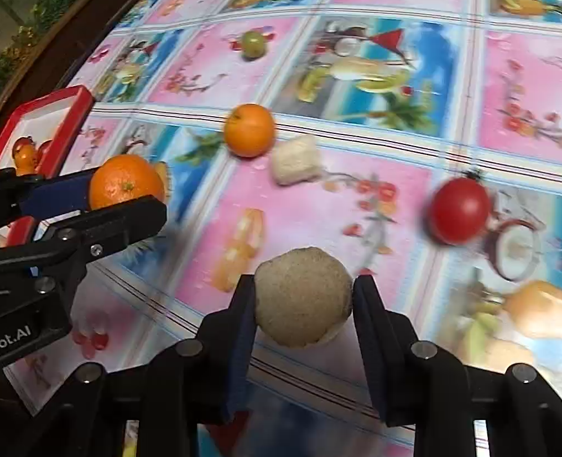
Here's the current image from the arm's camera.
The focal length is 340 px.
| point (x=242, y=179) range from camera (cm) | 22.5 |
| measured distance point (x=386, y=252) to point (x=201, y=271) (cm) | 11.2 |
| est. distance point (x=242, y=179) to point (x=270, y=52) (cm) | 13.2 |
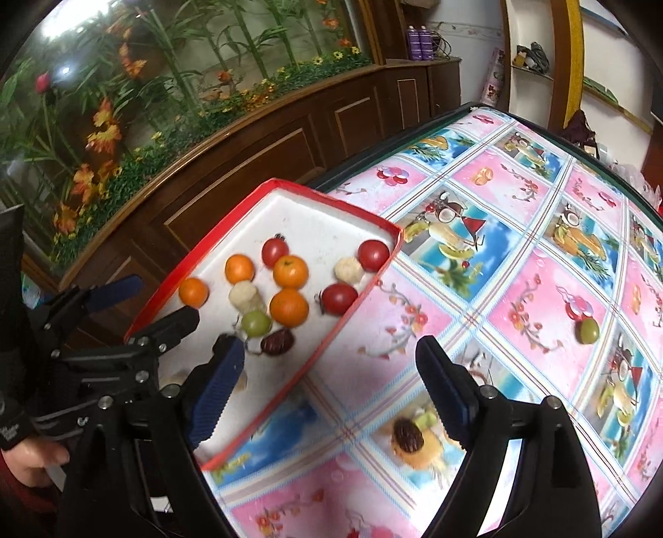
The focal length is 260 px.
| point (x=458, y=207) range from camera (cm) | 28.2 |
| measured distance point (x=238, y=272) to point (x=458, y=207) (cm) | 27.0 |
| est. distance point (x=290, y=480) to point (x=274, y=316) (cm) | 15.0 |
